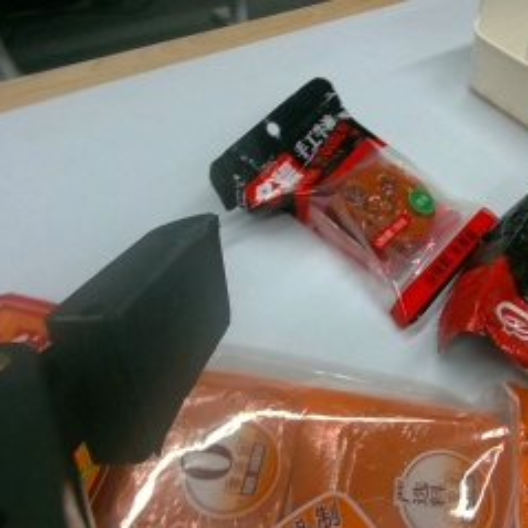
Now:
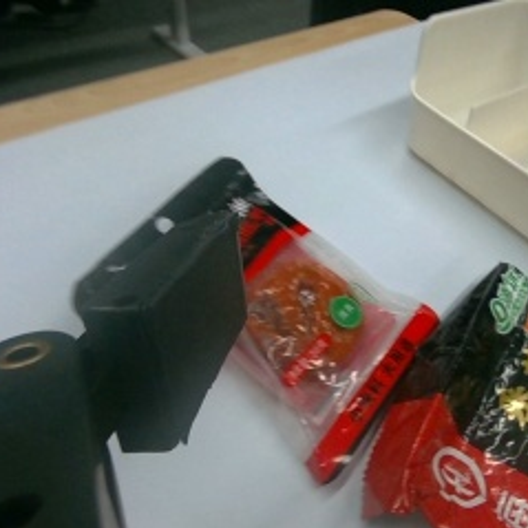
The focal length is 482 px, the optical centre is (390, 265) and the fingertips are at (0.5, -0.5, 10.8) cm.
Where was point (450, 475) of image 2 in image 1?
[510, 320]
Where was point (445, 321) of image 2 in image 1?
[502, 218]
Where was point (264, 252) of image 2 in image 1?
[352, 156]
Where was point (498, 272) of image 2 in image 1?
out of view
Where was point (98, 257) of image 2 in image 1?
[225, 149]
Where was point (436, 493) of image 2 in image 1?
[499, 328]
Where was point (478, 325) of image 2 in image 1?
out of view
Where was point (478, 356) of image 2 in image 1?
out of view
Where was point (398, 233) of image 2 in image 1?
[462, 153]
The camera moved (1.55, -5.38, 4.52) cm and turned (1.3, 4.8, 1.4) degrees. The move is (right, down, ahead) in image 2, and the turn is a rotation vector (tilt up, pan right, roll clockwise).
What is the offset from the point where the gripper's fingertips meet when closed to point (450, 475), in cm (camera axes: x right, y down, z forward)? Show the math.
Match in image 1: (510, 320)
Lens distortion: small
Without the rotation = (510, 320) rotated by (-1.3, -4.8, -1.4) degrees = (470, 328)
Shift in y = 328 - 475 = -147 px
Pixels from centre = 328 - 265 = 63 px
Depth = (focal length * move down - pixels from centre * move ahead) / shift = (482 * (-5.38) - 63 * 4.52) / (-147) = (-2593.16 - 284.76) / (-147) = -2877.92 / (-147) = 19.6 cm
Right of the camera = (x - centre x) * depth / focal length = (450 - 390) * 19.6 / 482 = 2.4 cm
Down from the camera = (y - centre y) * depth / focal length = (475 - 265) * 19.6 / 482 = 8.5 cm
Offset = (right, down, depth) - fingertips = (2.4, 8.5, 19.6) - (0.5, -0.5, 10.8) = (1.9, 9.0, 8.8) cm
Between the fingers? no
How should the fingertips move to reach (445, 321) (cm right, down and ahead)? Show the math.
Match in image 1: (502, 218)
Lens distortion: small
Without the rotation = (502, 218) rotated by (-1.3, -4.8, -1.4) degrees = (459, 227)
Shift in y = 227 - 321 = -94 px
Pixels from centre = 227 - 265 = -38 px
Depth = (focal length * move down - pixels from centre * move ahead) / shift = (482 * (-5.38) - (-38) * 4.52) / (-94) = (-2593.16 - (-171.76)) / (-94) = -2421.4 / (-94) = 25.8 cm
Right of the camera = (x - centre x) * depth / focal length = (445 - 390) * 25.8 / 482 = 2.9 cm
Down from the camera = (y - centre y) * depth / focal length = (321 - 265) * 25.8 / 482 = 3.0 cm
Offset = (right, down, depth) - fingertips = (2.9, 3.0, 25.8) - (0.5, -0.5, 10.8) = (2.4, 3.5, 15.0) cm
Between the fingers? no
